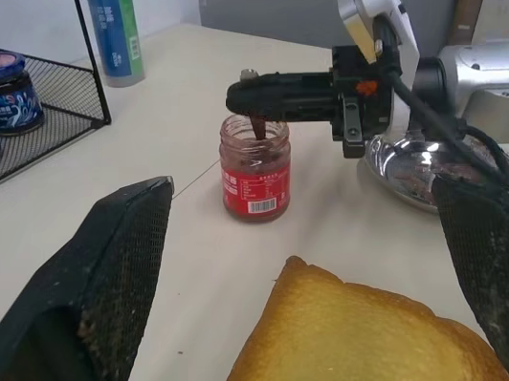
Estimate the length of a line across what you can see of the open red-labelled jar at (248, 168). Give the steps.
Real size ~ 5.6 cm
Opposite edges: (221, 168), (290, 168)
Size in the image = 290 - 221 = 69 px
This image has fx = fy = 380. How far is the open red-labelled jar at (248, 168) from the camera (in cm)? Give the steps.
Depth = focal length * real size / size in the image = 380 * 5.6 / 69 = 30.8 cm
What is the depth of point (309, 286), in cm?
24.5
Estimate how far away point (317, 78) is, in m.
0.246
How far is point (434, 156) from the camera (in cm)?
35.9
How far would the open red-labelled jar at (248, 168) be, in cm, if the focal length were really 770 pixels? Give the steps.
Depth = focal length * real size / size in the image = 770 * 5.6 / 69 = 62.5 cm
